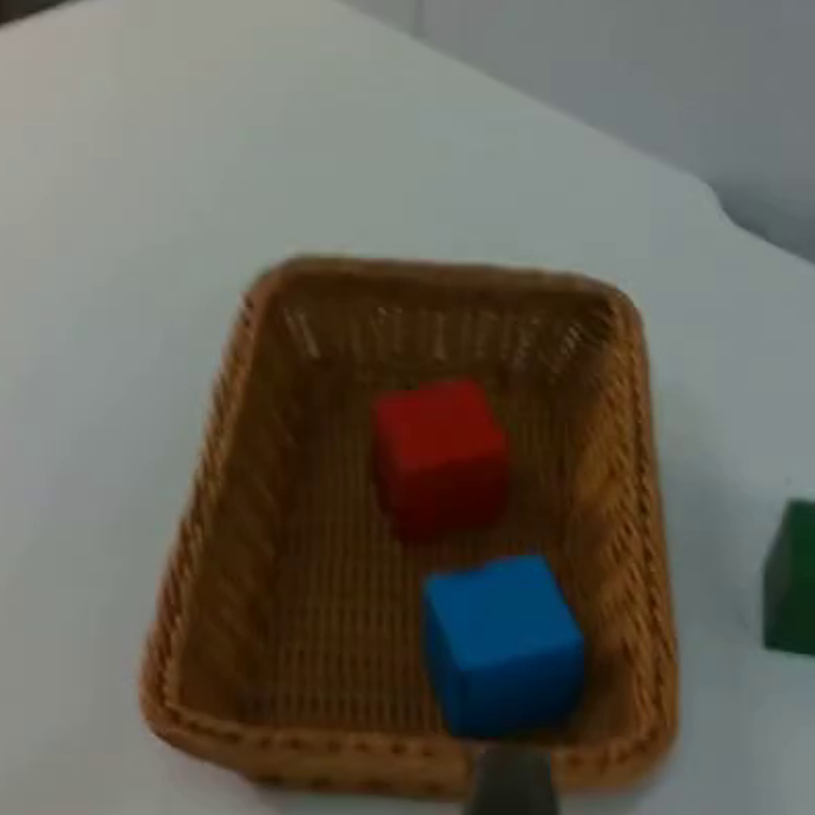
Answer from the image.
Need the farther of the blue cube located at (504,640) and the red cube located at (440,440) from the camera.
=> It's the red cube.
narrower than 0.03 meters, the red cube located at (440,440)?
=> no
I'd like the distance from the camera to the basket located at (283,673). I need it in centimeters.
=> It's roughly 52.2 centimeters from the lens.
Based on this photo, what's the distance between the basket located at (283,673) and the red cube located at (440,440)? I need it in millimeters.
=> Roughly 121 millimeters in a straight line.
